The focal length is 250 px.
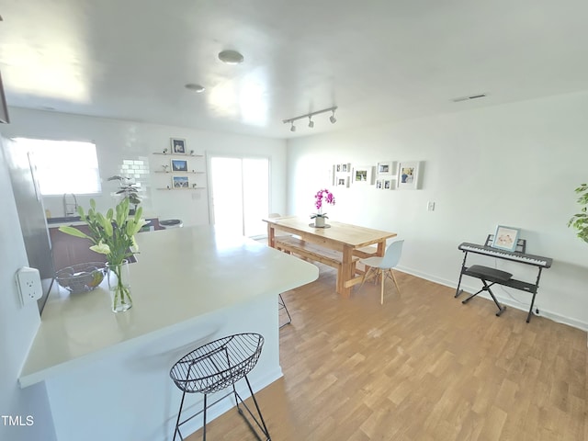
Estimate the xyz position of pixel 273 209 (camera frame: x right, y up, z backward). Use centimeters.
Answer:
(-50, 28, -601)

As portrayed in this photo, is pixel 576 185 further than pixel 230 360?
Yes

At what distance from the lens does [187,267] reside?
1.57m

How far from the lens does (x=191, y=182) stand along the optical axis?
15.5ft

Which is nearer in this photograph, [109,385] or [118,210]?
[118,210]

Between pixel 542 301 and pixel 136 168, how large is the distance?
5.76m

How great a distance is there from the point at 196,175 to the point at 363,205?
10.4 feet

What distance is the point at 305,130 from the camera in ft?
15.4

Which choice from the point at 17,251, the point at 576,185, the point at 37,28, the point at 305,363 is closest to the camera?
the point at 17,251

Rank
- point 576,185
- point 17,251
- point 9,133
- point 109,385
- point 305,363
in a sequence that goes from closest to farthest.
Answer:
point 17,251, point 109,385, point 305,363, point 576,185, point 9,133

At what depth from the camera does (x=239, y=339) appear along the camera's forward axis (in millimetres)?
1528

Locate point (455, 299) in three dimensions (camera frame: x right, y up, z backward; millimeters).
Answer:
(2032, -990, -3143)

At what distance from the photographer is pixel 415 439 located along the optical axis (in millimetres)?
1487

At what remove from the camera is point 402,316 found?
276 centimetres

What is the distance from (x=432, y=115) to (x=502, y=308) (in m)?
2.54

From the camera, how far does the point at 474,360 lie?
2.12 meters

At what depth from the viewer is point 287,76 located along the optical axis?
2.06 m

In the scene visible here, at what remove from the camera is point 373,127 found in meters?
4.06

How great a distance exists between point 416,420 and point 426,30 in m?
2.36

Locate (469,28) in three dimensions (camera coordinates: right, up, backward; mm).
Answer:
(965, 1056, -1368)

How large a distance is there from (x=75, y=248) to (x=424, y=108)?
3.93 meters

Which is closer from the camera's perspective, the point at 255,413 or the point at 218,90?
the point at 255,413

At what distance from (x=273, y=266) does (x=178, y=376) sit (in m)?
0.74
